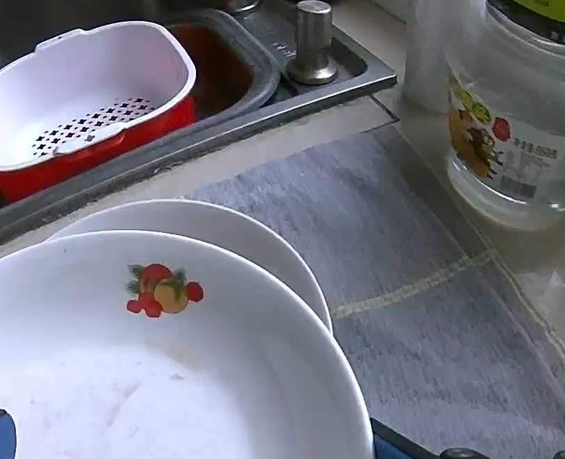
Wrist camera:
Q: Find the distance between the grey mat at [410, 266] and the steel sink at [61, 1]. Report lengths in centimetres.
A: The distance from the grey mat at [410, 266] to the steel sink at [61, 1] is 75.1 centimetres.
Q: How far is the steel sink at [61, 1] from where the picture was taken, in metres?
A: The camera sees the steel sink at [61, 1] at a depth of 0.755 metres.
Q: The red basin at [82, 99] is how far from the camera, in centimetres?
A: The z-distance from the camera to the red basin at [82, 99] is 52.3 centimetres.
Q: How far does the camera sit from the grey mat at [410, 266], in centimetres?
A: The grey mat at [410, 266] appears at a camera distance of 28.7 centimetres.
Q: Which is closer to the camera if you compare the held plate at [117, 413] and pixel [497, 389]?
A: Of the held plate at [117, 413] and pixel [497, 389], the camera is closer to the held plate at [117, 413].
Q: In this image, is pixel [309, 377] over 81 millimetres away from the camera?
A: Yes
